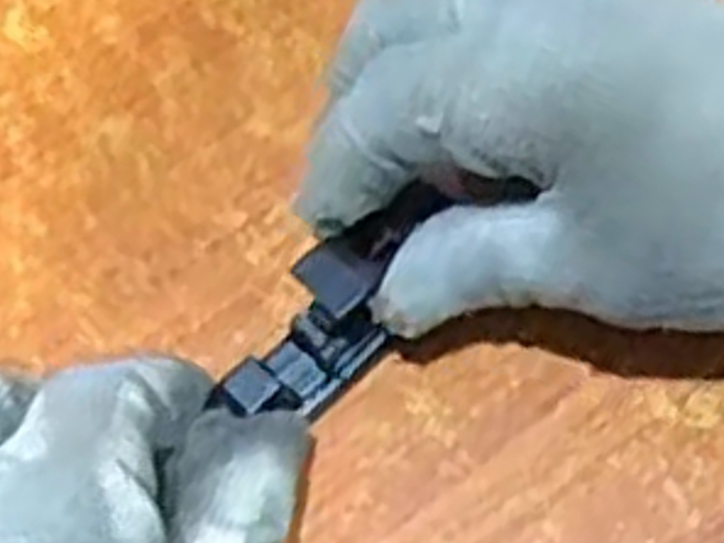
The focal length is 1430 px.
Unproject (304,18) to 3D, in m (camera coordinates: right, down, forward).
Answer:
(-0.014, -0.068, 0.395)

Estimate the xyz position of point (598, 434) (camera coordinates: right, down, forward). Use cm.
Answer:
(5.5, 3.9, 33.4)

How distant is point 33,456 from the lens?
0.289 m

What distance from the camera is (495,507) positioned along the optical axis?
331 millimetres

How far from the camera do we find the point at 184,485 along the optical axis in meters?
0.317

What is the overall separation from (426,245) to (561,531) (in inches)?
2.86

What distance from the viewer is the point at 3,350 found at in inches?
14.43

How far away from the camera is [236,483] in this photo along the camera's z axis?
12.40 inches

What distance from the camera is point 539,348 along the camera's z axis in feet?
1.128

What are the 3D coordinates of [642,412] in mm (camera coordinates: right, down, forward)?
(66, 34, 334)

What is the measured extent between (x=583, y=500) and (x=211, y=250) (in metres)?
0.113

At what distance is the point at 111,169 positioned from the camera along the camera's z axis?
0.386m

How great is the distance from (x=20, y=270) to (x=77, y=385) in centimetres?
8.3

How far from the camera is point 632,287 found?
0.292 meters

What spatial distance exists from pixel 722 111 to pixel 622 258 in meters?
0.036

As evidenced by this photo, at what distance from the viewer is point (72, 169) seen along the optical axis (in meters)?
0.389
